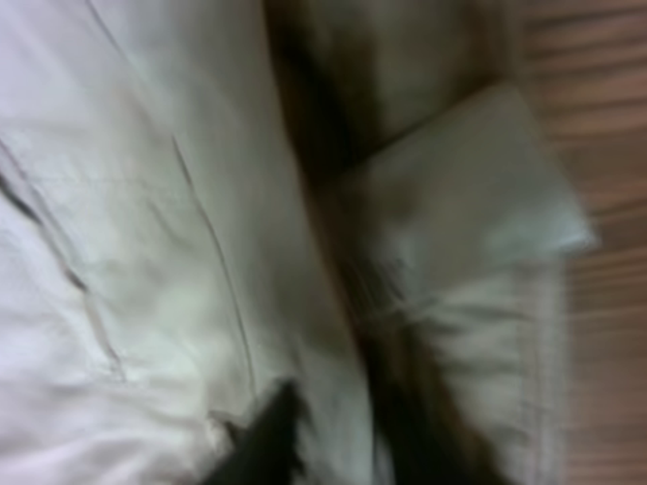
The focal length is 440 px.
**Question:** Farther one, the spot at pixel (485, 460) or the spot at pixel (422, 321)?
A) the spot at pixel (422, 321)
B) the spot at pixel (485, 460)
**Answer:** B) the spot at pixel (485, 460)

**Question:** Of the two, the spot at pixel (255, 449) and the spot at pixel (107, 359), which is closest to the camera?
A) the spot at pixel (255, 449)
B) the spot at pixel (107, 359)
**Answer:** A) the spot at pixel (255, 449)

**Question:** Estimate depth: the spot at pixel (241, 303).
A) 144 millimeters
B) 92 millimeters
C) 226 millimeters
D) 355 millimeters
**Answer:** A) 144 millimeters

